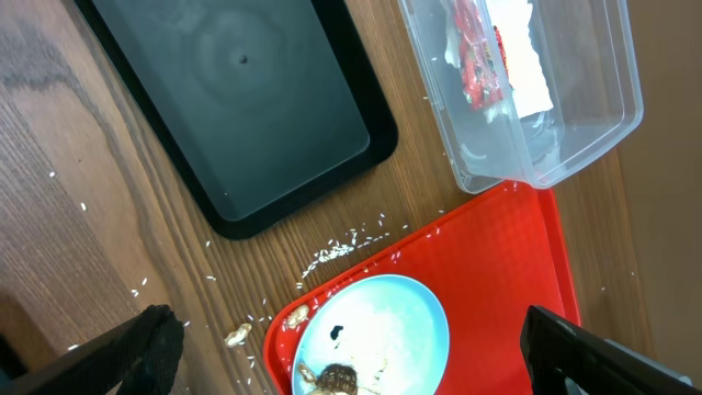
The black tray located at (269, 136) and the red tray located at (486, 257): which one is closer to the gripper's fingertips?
The black tray.
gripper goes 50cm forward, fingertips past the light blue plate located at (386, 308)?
Yep.
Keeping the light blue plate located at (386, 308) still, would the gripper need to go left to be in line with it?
Nope.
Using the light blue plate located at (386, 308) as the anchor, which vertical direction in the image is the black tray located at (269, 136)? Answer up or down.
Up.
